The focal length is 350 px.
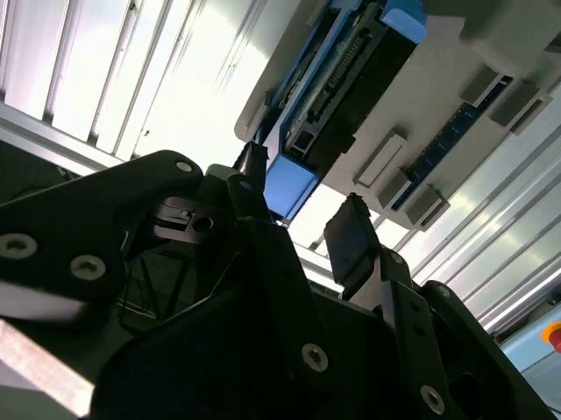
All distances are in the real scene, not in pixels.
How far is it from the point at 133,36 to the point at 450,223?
0.342 m

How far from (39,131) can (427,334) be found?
1.153 ft

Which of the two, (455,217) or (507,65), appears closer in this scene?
(507,65)

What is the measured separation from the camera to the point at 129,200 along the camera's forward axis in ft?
0.266

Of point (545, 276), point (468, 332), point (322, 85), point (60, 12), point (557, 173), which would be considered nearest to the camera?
point (468, 332)

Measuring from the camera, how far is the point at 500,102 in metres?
0.286

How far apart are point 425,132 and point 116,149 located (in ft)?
0.914

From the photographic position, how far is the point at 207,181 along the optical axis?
0.112 metres

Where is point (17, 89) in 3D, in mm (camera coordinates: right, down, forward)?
(-221, -101, 291)

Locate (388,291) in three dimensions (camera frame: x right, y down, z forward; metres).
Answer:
(0.031, 0.023, 0.097)

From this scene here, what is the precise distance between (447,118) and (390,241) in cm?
13.9

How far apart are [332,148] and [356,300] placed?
0.068m

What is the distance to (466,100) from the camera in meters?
0.276

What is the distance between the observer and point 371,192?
0.328 meters

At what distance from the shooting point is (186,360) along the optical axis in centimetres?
6.1

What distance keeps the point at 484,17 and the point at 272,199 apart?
115 mm

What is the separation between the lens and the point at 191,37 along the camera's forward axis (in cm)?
27.1

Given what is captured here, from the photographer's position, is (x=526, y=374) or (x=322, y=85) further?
(x=526, y=374)

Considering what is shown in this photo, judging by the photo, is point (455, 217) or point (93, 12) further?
point (455, 217)

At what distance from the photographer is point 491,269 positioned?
39.1 centimetres

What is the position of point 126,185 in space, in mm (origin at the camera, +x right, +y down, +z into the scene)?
(-37, -6, 85)

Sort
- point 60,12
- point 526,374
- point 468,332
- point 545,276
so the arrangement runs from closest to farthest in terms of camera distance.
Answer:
point 468,332, point 60,12, point 545,276, point 526,374

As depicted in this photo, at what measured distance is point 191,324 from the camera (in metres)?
0.068
